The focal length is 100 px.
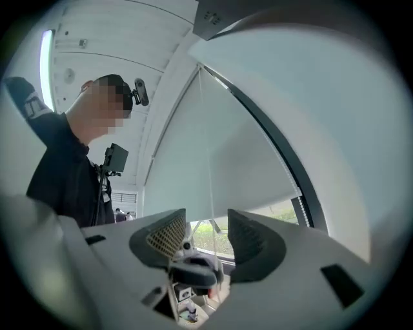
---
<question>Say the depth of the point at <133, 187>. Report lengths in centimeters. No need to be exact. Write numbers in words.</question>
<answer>Three hundred forty-six centimetres.</answer>
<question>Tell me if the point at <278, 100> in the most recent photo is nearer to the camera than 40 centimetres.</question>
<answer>Yes.</answer>
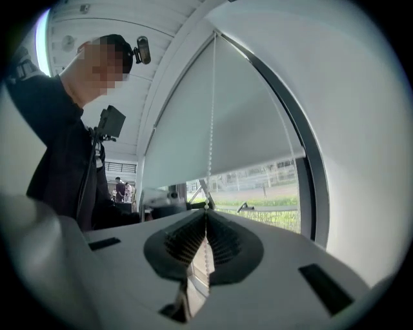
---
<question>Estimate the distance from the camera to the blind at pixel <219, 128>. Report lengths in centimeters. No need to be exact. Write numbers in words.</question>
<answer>Forty-three centimetres.</answer>
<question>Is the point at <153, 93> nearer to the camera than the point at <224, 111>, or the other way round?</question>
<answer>The point at <224, 111>.</answer>
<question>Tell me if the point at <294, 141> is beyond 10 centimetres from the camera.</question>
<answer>Yes.</answer>
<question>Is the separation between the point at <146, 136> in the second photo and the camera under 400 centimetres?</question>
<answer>Yes.</answer>
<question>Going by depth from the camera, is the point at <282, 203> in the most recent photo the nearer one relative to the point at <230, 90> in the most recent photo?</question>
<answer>No.</answer>
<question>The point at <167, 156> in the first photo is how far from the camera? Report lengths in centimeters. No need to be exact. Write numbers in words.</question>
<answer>One hundred twelve centimetres.</answer>
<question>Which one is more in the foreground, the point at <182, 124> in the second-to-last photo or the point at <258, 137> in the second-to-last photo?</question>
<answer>The point at <258, 137> in the second-to-last photo.</answer>
